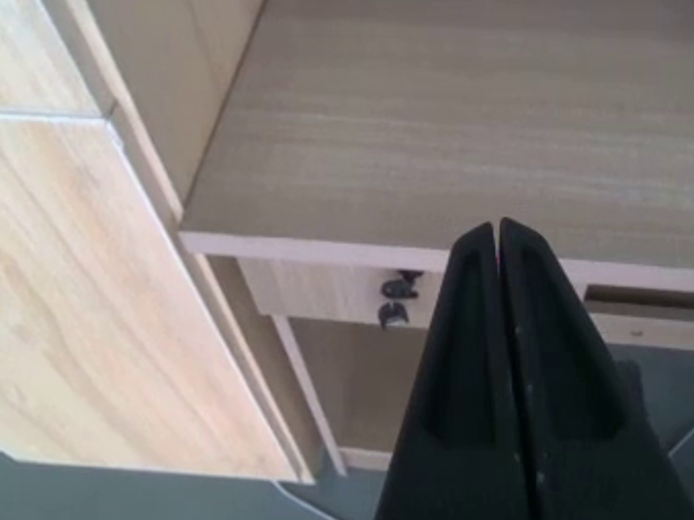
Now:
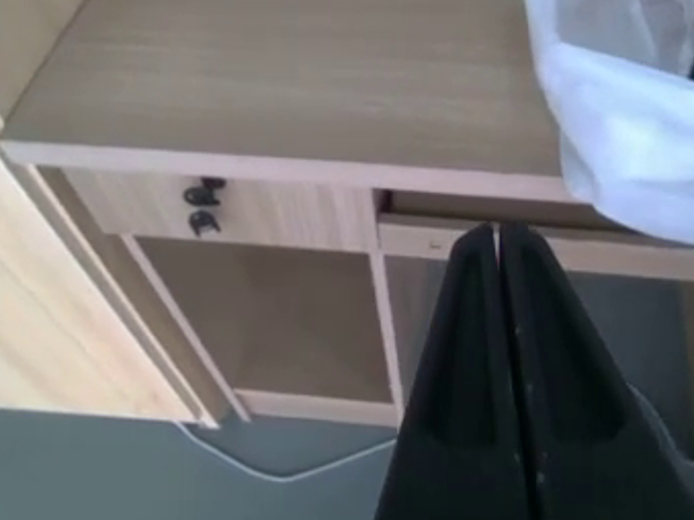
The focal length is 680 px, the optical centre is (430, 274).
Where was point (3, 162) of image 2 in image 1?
[176, 251]
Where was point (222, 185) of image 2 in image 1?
[418, 276]
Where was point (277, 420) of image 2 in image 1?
[373, 474]
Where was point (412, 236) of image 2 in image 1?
[615, 324]
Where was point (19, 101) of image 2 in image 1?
[194, 182]
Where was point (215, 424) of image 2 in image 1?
[312, 480]
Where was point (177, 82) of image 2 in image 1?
[368, 161]
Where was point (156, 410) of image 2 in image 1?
[257, 470]
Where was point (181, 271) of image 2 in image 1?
[313, 338]
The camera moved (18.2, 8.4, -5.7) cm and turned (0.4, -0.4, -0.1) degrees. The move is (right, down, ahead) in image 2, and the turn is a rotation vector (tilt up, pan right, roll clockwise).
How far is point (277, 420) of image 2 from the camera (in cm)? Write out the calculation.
Same point in image 1: (373, 474)
Lens distortion: small
Without the rotation = (373, 474) rotated by (-0.4, 0.4, 0.1) degrees = (377, 479)
Disparity in x = 377 − 277 = 100 px
Pixels from centre = 377 − 430 = -53 px
Depth = (focal length × move right − pixels from centre × move ahead) / disparity = (680 × 18.2 − (-53) × (-5.7)) / 100 = (12376 − 302.1) / 100 = 12073.9 / 100 = 120.7 cm
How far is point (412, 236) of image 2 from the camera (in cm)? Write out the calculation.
Same point in image 1: (615, 324)
Lens distortion: small
Without the rotation = (615, 324) rotated by (-0.4, 0.4, 0.1) degrees = (620, 329)
Disparity in x = 620 − 412 = 208 px
Pixels from centre = 620 − 430 = 190 px
Depth = (focal length × move right − pixels from centre × move ahead) / disparity = (680 × 18.2 − 190 × (-5.7)) / 208 = (12376 − (-1083)) / 208 = 13459 / 208 = 64.7 cm
